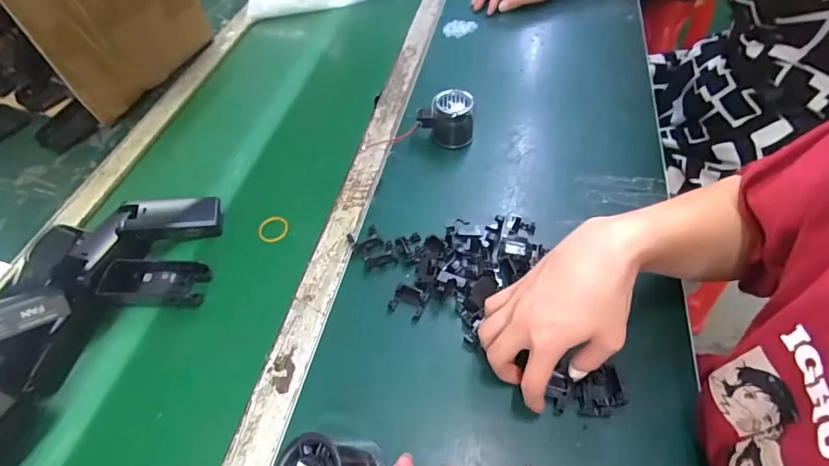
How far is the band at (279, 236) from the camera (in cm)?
53.5
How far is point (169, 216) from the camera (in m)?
0.51
